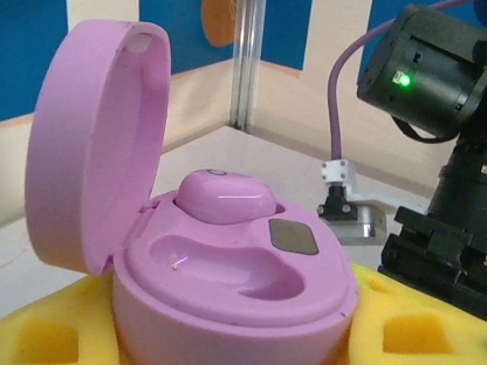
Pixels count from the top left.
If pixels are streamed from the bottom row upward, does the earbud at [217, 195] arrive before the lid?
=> Yes
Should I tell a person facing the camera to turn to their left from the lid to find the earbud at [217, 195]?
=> Yes
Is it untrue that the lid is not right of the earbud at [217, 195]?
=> No
